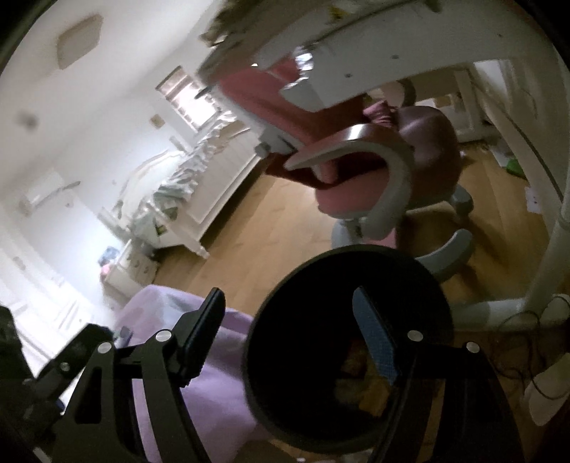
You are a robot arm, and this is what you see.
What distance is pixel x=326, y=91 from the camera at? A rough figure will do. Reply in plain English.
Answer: From the lens, pixel x=326, y=91 is about 243 millimeters away.
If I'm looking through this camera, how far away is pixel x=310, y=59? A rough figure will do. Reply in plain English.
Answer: The distance between the lens and pixel x=310, y=59 is 214 millimeters.
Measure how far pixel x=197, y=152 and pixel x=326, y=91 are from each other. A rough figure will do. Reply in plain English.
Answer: The vector from pixel x=197, y=152 to pixel x=326, y=91 has a length of 1836 millimeters.
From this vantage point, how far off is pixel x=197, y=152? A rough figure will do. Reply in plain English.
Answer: From the viewpoint of this photo, pixel x=197, y=152 is 1765 millimeters away.
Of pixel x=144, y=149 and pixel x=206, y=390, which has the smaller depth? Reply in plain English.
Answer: Comparing pixel x=144, y=149 with pixel x=206, y=390, the nearer to the camera is pixel x=206, y=390.
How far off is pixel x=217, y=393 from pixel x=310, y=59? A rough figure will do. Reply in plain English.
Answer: The vector from pixel x=310, y=59 to pixel x=217, y=393 has a length of 450 millimeters.
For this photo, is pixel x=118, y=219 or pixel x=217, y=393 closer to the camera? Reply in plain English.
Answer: Comparing pixel x=118, y=219 with pixel x=217, y=393, the nearer to the camera is pixel x=217, y=393.
